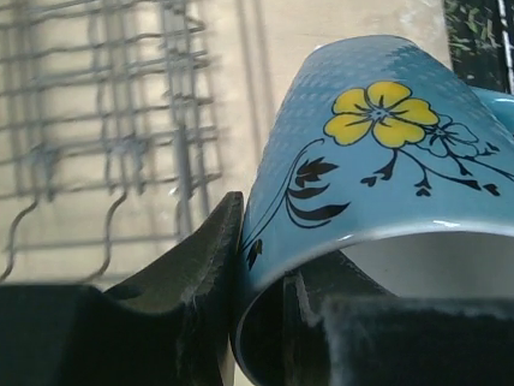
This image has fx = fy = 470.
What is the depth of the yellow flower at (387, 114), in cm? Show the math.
Physical size ~ 2.7 cm
Edge pixels: (333, 110), (437, 118)
Apparent size = sqrt((437 - 333)**2 + (118 - 110)**2) = 104 px
Distance from the camera = focal length * physical size / apparent size = 470 * 2.7 / 104 = 12.2 cm
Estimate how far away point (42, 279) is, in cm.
40.2
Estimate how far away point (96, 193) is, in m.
0.39
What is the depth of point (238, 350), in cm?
11.0
